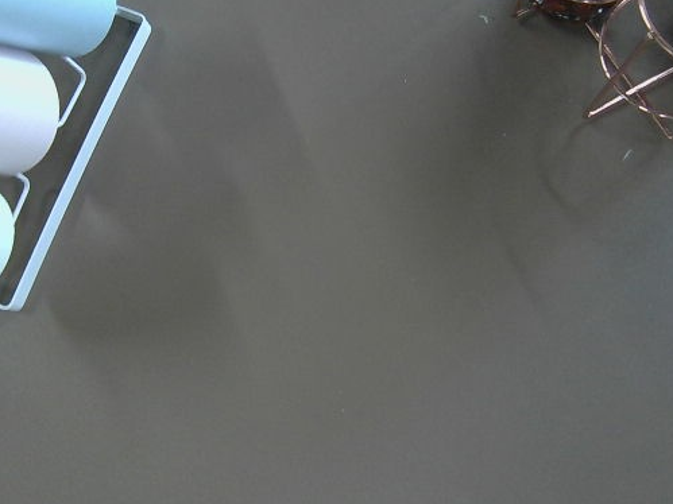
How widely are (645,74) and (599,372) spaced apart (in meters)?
0.205

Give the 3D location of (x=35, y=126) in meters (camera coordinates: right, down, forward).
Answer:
(-0.170, -0.071, 0.348)

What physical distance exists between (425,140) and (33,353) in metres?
0.303

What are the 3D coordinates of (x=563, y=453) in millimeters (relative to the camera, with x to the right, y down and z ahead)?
(138, 123, 390)

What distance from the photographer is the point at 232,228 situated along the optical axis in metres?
0.429

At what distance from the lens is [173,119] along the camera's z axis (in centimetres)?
44.6

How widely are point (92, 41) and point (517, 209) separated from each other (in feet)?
0.947

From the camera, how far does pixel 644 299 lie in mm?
404

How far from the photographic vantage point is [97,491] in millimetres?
402

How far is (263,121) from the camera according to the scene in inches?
17.36

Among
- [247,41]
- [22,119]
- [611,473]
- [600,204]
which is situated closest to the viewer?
[22,119]

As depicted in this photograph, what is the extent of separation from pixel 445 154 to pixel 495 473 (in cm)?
20.7

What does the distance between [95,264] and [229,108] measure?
5.68 inches

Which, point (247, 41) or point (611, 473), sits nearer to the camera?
point (611, 473)

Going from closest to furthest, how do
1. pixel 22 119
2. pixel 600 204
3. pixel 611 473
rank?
pixel 22 119
pixel 611 473
pixel 600 204

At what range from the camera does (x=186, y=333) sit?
0.418 m

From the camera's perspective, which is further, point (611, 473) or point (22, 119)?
point (611, 473)

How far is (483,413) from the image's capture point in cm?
39.7

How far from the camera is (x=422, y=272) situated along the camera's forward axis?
0.415 m

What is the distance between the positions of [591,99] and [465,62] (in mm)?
89

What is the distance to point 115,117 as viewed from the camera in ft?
1.472

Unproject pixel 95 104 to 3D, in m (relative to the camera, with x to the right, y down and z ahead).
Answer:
(-0.176, -0.108, 0.449)

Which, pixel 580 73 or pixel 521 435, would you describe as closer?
pixel 521 435
